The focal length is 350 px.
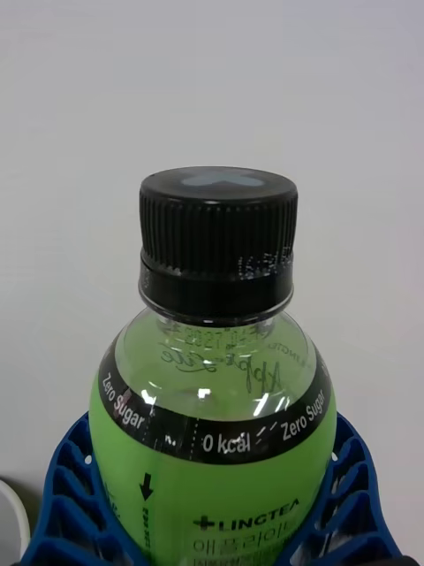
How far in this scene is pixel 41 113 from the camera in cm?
22.4

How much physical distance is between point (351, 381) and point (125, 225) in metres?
0.193

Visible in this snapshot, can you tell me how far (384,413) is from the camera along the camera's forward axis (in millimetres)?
251

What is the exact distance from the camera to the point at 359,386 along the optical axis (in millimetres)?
247

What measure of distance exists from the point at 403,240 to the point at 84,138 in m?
0.221

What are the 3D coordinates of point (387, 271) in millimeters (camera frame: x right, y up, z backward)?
(121, 10, -233)

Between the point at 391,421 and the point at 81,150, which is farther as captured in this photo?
the point at 391,421

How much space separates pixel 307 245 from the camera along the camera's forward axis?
233 mm

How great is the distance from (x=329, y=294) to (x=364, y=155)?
93mm

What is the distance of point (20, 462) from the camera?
28.9 cm

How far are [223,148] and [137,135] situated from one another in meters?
0.056

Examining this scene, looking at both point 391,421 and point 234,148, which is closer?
point 234,148

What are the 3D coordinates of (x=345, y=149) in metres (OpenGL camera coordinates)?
(0.089, 0.088, -0.223)

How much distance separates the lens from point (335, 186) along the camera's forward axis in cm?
22.7

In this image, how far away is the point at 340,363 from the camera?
24.5 centimetres

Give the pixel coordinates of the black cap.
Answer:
(217, 232)

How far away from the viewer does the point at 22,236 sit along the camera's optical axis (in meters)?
0.239

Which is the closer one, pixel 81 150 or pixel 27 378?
pixel 81 150
